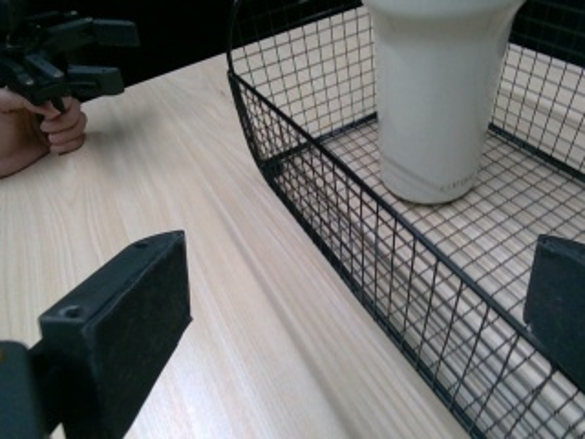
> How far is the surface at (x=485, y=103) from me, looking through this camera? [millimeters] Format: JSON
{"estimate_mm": 245}
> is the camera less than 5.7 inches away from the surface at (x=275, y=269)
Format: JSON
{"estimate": false}
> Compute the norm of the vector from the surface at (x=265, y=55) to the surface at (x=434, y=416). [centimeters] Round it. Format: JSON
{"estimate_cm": 50}
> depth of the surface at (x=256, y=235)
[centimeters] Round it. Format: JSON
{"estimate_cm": 32}
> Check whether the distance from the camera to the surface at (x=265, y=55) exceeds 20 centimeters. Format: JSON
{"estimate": true}
